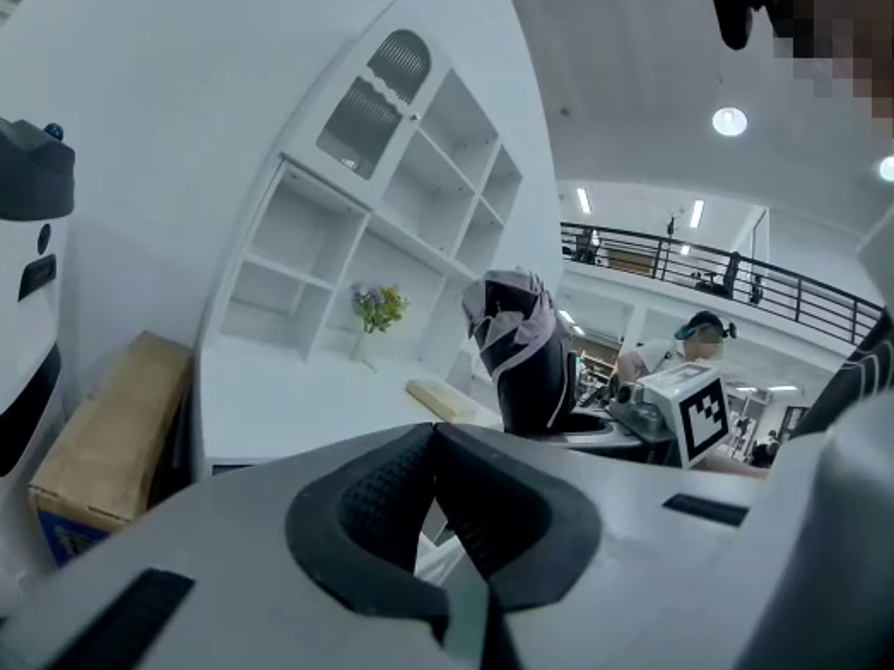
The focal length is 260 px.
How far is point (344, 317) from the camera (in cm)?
108.9
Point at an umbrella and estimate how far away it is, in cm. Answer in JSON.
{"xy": [525, 352], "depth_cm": 19.5}
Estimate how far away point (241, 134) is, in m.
0.620
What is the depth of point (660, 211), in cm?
435.6
